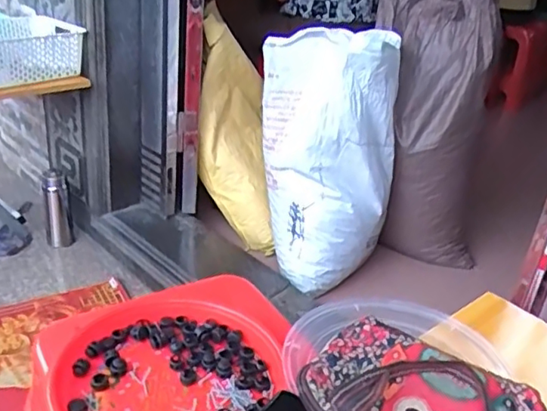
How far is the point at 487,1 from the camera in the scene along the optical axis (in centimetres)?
145.8

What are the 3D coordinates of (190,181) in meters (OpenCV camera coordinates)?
(-0.245, -0.070, 1.685)

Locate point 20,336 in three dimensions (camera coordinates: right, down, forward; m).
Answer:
(-0.556, 0.288, 1.262)

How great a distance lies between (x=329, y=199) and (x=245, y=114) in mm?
425

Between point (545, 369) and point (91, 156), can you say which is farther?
point (91, 156)

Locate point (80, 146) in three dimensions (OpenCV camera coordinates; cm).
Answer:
(-55.0, -16.7, 163.3)

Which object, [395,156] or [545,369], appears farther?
[395,156]

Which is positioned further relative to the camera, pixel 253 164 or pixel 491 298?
pixel 253 164

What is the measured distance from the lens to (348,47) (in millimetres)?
1400

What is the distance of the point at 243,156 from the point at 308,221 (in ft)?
1.175

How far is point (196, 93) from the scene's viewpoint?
1.625 meters

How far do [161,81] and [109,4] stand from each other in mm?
234

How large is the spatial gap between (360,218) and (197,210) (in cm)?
53.0

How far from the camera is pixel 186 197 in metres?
1.708

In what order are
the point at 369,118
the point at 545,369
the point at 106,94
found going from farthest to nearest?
the point at 106,94, the point at 369,118, the point at 545,369

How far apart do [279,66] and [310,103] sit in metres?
0.145

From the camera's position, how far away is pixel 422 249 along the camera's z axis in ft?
5.597

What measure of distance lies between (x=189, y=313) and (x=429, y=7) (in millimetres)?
1201

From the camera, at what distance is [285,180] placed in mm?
1572

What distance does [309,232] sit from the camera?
4.929ft

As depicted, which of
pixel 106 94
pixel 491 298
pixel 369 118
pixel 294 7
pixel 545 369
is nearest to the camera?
pixel 491 298

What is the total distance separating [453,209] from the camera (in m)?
1.631

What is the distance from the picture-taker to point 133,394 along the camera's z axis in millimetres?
584
